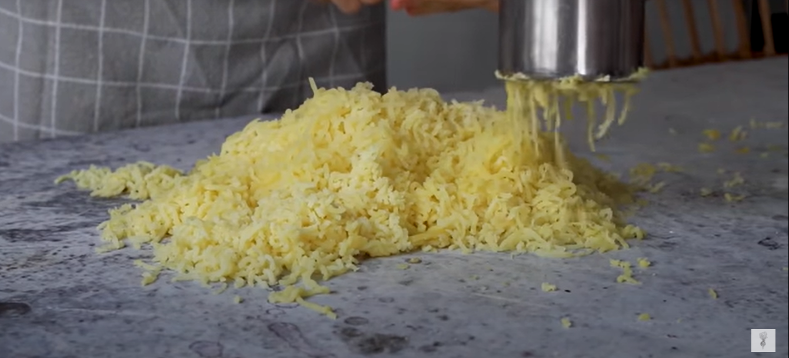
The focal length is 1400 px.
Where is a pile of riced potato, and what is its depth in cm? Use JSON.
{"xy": [361, 194], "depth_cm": 77.2}
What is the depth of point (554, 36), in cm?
67.4
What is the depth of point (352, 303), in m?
0.691
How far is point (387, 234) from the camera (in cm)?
76.0
